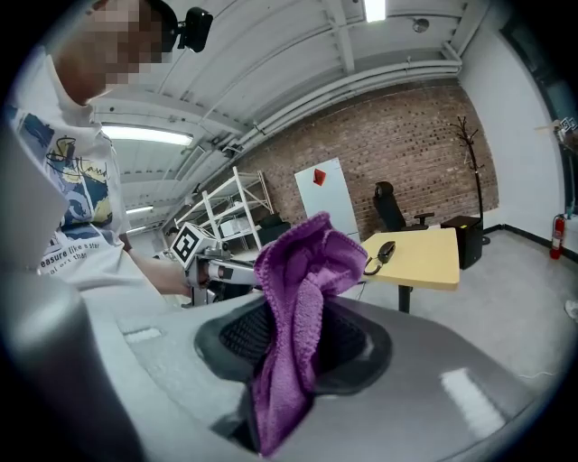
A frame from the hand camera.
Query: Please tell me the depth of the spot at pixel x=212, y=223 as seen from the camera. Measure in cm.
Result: The camera is 227.0 cm from the spot at pixel x=212, y=223.
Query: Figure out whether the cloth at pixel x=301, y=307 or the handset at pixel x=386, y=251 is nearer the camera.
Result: The cloth sits closer.
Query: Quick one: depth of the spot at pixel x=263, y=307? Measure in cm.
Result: Approximately 8.5 cm.
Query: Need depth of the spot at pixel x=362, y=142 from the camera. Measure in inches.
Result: Roughly 60.7 in from the viewpoint.
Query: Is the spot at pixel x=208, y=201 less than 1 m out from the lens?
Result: No
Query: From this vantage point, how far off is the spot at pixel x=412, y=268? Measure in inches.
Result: 17.2 in from the camera.
